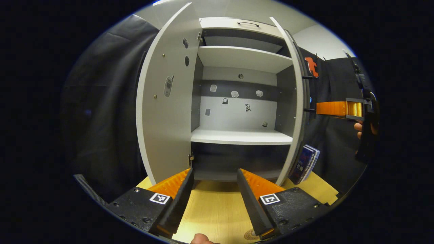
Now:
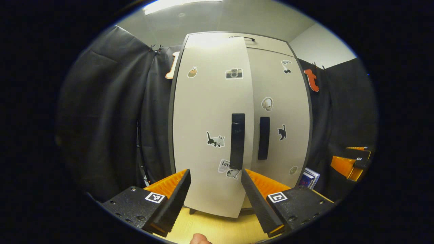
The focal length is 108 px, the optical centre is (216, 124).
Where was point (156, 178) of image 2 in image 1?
hidden
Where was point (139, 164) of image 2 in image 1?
hidden
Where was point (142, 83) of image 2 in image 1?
hidden
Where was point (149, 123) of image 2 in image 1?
hidden
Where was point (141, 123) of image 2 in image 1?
hidden
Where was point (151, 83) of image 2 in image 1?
hidden
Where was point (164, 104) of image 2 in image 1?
hidden
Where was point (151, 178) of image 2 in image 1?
hidden
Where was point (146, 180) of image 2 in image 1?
hidden
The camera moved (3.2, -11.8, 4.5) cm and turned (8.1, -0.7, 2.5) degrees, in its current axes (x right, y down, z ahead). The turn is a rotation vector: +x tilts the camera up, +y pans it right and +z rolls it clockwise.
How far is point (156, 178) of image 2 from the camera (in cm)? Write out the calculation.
In image 1: hidden, so can't triangulate
Depth ≈ 69.7 cm
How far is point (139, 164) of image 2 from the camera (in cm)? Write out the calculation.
In image 1: hidden, so can't triangulate
Depth ≈ 64.5 cm
